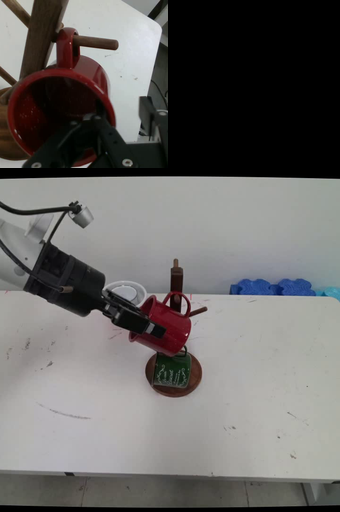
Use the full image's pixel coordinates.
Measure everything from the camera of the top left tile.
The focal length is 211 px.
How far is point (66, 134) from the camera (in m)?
0.130
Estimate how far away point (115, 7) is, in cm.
70.0
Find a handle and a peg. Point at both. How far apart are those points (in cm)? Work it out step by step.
Handle: at (67, 47), depth ≈ 18.3 cm
Peg: at (95, 42), depth ≈ 19.2 cm
Difference in the image plane ≈ 2.5 cm
Depth difference = 19.2 − 18.3 = 0.9 cm
Total distance = √(difference in the image plane² + depth difference²) = √(2.5² + 0.9²) = 2.7 cm
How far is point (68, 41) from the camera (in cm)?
18.5
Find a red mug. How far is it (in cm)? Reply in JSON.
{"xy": [60, 105], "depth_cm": 25.3}
